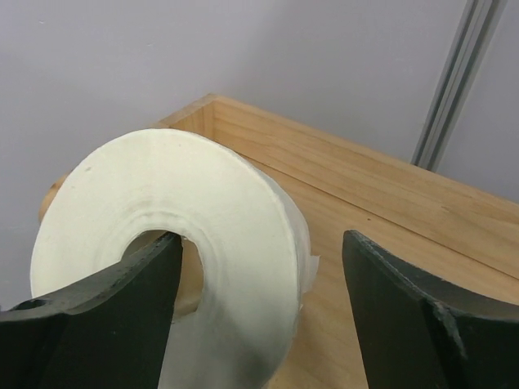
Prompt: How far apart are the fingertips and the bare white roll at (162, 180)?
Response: about 4.8 cm

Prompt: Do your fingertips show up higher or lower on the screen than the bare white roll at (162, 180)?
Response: lower

